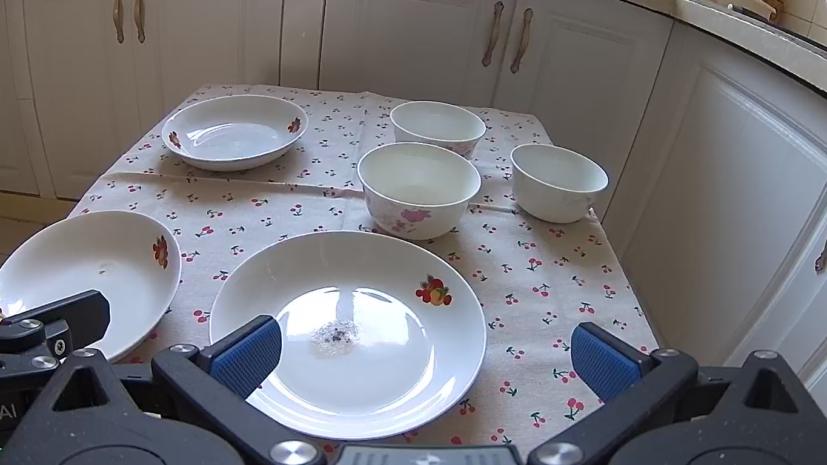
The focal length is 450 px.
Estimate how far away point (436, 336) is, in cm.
30.9
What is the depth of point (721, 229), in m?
0.700
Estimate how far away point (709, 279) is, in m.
0.720
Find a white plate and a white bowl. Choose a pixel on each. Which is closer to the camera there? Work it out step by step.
White plate: at (377, 356), depth: about 29.1 cm
White bowl: at (417, 187), depth: about 45.0 cm
Comparison: 29.1 < 45.0
Closer: white plate
